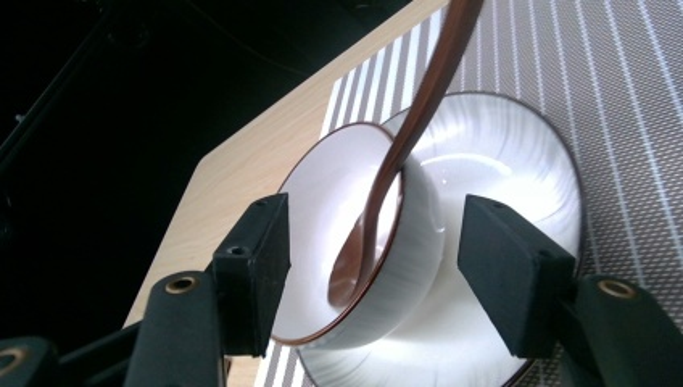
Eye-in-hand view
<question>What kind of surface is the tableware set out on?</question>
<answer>A light wood table with a placemat</answer>
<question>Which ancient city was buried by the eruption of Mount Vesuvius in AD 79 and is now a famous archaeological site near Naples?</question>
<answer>Pompeii was buried by the eruption of Mount Vesuvius in AD 79.</answer>
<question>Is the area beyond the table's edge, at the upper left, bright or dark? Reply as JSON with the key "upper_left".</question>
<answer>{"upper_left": "dark"}</answer>
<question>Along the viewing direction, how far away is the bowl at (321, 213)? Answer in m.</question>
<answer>0.223 meters</answer>
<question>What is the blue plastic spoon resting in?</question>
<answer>The spoon is brown, not blue plastic; it's in a bowl.</answer>
